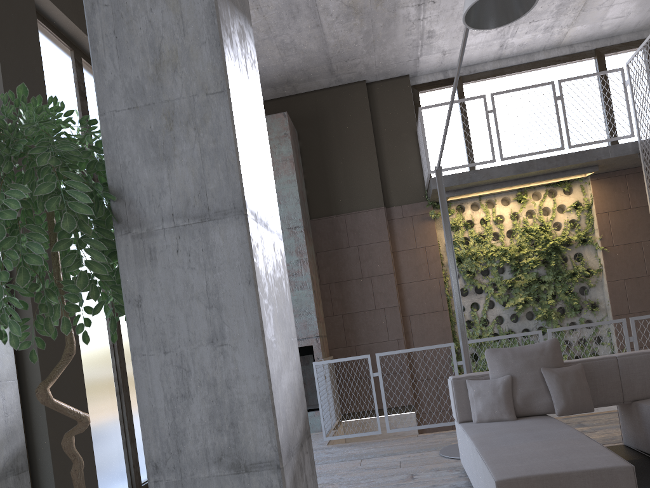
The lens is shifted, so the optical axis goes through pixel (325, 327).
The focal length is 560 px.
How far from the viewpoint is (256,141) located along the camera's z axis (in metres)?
1.86

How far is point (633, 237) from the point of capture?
26.5 ft

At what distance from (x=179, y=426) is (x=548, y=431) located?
2.68 meters

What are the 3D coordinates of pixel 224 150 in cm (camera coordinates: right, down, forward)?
(-29, -51, 160)

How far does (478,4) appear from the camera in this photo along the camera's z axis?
3262 mm

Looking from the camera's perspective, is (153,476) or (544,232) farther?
(544,232)

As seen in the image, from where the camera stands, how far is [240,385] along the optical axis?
5.20 ft

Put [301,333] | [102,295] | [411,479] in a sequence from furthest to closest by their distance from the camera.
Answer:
[301,333] > [411,479] > [102,295]

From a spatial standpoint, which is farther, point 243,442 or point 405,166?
point 405,166

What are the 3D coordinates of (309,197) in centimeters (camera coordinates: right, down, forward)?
(-24, -203, 864)

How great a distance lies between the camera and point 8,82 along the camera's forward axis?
150 inches

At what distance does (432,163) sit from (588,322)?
3414 mm

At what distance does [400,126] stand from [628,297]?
13.9 feet

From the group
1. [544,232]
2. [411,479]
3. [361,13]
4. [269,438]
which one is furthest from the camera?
[544,232]

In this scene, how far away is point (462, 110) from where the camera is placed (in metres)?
8.58

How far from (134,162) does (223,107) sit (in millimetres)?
309

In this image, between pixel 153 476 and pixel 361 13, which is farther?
pixel 361 13

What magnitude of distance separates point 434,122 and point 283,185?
2700 millimetres

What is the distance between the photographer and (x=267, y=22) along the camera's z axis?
670cm

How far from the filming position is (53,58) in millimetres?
4805

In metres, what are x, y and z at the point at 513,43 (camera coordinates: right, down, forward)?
(2.75, -4.13, 8.09)

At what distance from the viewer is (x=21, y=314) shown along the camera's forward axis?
3721mm

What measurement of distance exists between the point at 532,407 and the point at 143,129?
3435 millimetres
